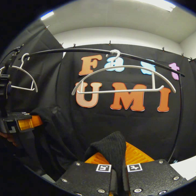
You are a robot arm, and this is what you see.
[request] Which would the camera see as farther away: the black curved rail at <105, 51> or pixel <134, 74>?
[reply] Comparing the black curved rail at <105, 51> with pixel <134, 74>, the object at greater depth is pixel <134, 74>.
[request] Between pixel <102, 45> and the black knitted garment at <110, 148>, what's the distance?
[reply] The real-world distance between pixel <102, 45> and the black knitted garment at <110, 148> is approximately 139.3 cm.
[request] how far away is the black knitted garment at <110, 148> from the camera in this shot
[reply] Relative to the camera, the black knitted garment at <110, 148> sits at a depth of 9.7 cm.
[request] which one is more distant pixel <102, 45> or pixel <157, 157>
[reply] Of pixel <102, 45> and pixel <157, 157>, the more distant from the viewpoint is pixel <102, 45>.
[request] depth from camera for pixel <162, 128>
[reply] Measured from the camera, pixel <162, 128> is 76.2 cm away.
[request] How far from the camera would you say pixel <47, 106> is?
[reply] The camera is separated from pixel <47, 106> by 95.9 cm.
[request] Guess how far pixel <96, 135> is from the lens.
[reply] Judging by eye, pixel <96, 135> is 95.5 cm from the camera.
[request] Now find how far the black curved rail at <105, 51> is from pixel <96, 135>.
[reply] Measured in 3D, the distance from pixel <96, 135> to the black curved rail at <105, 51> is 96.4 cm.
